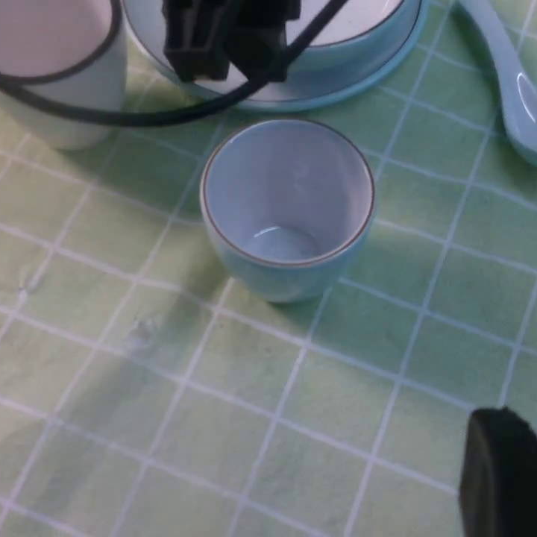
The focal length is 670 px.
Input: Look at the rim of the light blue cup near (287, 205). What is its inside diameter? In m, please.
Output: 0.067 m
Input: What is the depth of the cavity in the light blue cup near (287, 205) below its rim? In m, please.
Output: 0.075 m
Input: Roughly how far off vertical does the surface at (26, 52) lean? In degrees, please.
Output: 21°
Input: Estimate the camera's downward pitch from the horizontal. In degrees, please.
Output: 66°
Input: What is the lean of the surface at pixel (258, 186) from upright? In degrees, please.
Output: 7°
